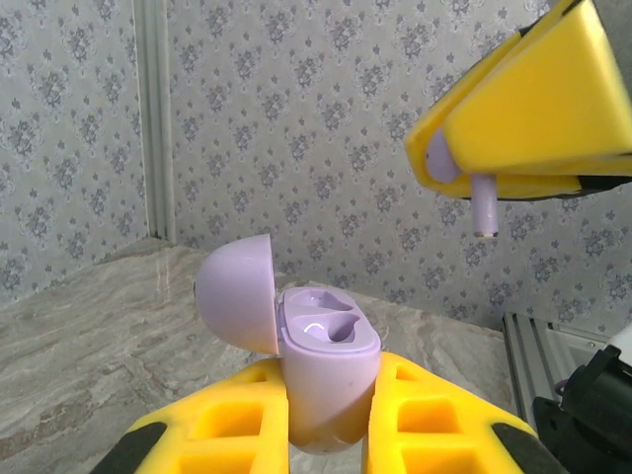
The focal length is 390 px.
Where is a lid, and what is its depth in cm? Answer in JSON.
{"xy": [235, 276], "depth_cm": 7.5}
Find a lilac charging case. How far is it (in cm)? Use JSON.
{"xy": [326, 343], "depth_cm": 7.5}
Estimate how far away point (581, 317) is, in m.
0.66
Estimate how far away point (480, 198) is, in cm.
10.1
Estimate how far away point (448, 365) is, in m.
0.55
